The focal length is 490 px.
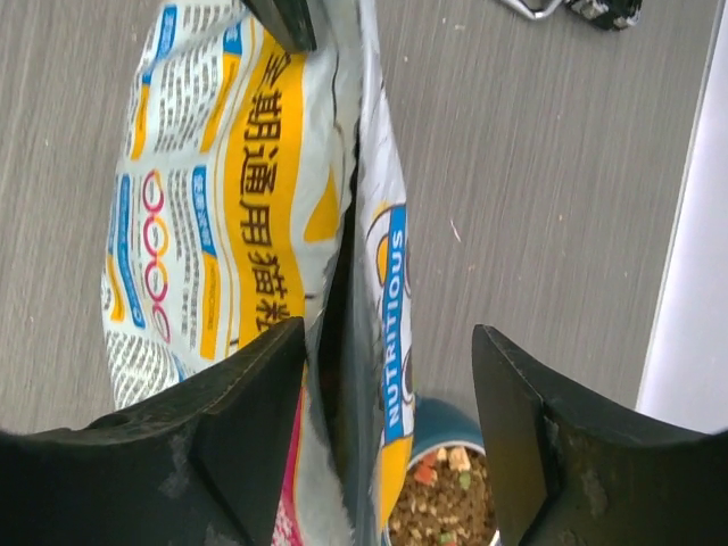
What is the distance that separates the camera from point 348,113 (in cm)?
13.6

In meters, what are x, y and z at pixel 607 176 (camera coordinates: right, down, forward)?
(0.279, -0.110, 0.544)

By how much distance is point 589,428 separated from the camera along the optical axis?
6.5 centimetres

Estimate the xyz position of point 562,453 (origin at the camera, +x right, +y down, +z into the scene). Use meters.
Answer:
(0.029, 0.026, 0.069)

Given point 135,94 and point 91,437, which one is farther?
point 135,94

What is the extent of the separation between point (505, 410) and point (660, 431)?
4.1 cm

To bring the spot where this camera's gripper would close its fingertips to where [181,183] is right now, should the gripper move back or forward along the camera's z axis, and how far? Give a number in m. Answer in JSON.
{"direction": "forward", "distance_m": 0.043}

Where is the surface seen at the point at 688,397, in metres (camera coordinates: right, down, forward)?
(0.399, 0.153, 0.576)

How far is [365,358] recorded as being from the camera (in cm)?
13.8

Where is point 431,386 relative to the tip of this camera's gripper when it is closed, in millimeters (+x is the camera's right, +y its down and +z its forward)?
(60, 92, 323)

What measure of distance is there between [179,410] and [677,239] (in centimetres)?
68.6

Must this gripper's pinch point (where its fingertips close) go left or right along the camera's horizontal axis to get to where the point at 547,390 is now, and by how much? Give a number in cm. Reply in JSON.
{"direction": "right", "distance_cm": 2.8}

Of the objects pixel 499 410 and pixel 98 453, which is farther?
pixel 499 410

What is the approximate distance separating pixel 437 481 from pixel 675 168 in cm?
48.7

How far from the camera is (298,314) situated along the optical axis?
15.4cm

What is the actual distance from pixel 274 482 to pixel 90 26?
34.2 centimetres

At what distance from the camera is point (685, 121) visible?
0.594 metres

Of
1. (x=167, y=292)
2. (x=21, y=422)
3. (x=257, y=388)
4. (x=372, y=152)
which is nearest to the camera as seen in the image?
(x=257, y=388)

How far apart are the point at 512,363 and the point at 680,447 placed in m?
0.062

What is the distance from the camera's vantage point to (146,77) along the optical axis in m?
0.229

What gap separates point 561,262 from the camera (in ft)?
1.727

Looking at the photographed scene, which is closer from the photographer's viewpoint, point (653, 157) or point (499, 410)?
point (499, 410)

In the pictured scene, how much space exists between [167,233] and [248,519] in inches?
5.32

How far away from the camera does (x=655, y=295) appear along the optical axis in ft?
1.968

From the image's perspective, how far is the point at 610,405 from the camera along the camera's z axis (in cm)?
8.1

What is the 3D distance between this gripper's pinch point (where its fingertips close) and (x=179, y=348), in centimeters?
10.1

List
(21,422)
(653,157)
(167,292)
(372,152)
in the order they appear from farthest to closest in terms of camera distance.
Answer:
(653,157), (21,422), (167,292), (372,152)
